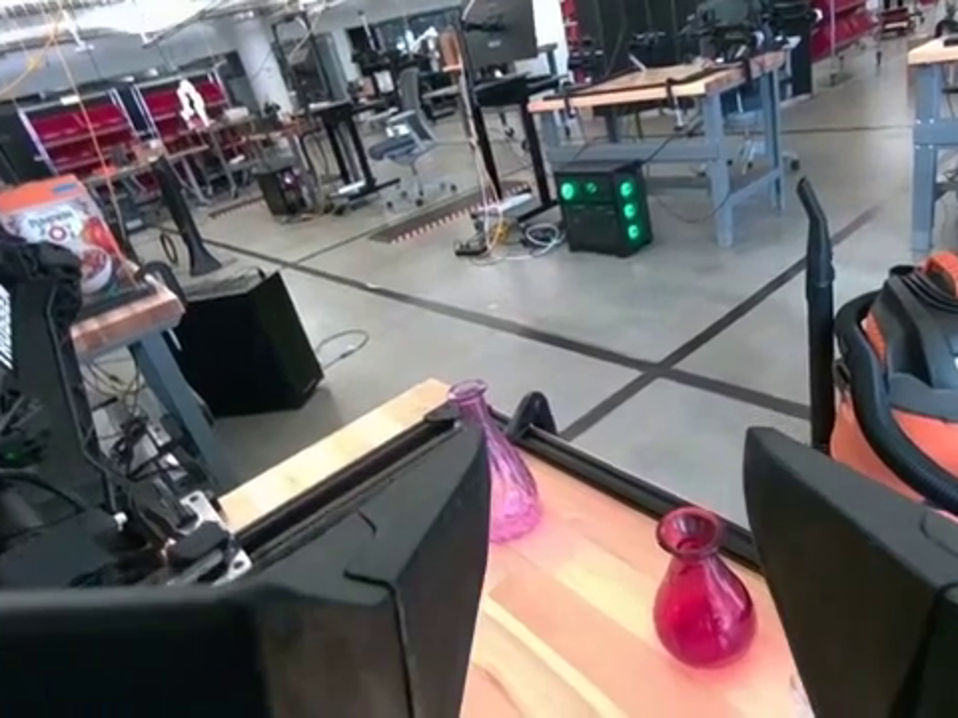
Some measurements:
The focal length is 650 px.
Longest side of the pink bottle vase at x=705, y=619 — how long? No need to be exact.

Approximately 11 centimeters.

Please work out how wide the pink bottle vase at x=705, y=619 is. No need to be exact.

Roughly 6 centimeters.

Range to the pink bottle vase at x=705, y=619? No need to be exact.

Approximately 42 centimeters.

